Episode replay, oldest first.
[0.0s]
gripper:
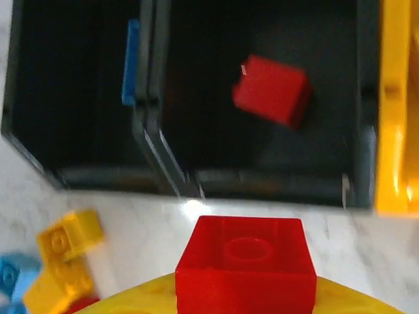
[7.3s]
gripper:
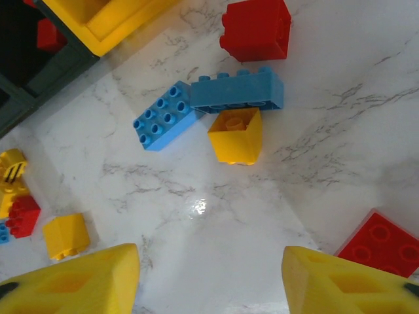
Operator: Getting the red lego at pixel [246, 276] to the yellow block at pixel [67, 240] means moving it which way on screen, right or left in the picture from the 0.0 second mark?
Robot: left
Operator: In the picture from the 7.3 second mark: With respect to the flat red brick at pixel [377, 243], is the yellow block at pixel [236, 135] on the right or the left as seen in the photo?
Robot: left
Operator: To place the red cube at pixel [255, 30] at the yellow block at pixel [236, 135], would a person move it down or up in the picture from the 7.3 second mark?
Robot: down
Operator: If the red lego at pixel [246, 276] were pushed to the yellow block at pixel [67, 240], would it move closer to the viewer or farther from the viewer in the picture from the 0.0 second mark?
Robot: farther
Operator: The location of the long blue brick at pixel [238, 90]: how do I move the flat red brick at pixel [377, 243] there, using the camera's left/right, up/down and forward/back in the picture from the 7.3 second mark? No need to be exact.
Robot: left 76 mm, up 95 mm, forward 32 mm
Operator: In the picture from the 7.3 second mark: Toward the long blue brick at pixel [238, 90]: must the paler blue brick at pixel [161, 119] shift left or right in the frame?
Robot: right
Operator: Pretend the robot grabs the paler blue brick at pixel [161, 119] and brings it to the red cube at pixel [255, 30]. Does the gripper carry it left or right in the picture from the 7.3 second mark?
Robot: right
